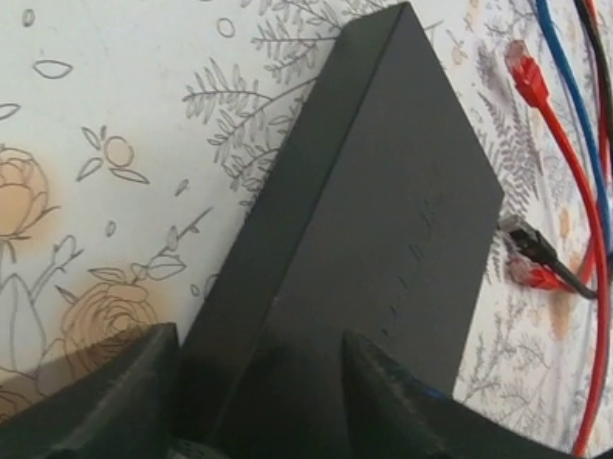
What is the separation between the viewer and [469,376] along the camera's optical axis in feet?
0.941

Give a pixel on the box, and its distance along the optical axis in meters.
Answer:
(355, 232), 0.175 meters

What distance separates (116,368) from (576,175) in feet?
1.193

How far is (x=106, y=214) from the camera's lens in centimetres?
14.0

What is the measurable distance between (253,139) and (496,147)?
18.9 cm

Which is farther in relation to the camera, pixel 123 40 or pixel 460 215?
pixel 460 215

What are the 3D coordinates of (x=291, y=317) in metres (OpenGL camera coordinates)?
(-0.004, -0.022, -0.152)

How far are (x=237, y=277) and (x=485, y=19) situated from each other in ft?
0.773

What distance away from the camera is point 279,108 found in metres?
0.192

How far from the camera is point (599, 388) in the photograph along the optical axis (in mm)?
405

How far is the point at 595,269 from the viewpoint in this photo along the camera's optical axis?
1.446ft

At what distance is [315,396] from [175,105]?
0.084m

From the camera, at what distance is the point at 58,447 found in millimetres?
71

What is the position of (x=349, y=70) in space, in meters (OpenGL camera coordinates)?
(0.013, 0.050, -0.196)

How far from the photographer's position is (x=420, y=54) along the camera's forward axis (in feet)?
0.688

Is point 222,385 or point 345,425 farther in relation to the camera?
point 345,425

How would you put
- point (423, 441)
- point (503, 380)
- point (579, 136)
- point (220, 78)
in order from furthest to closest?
point (579, 136)
point (503, 380)
point (220, 78)
point (423, 441)

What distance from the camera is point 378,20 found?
0.675 ft
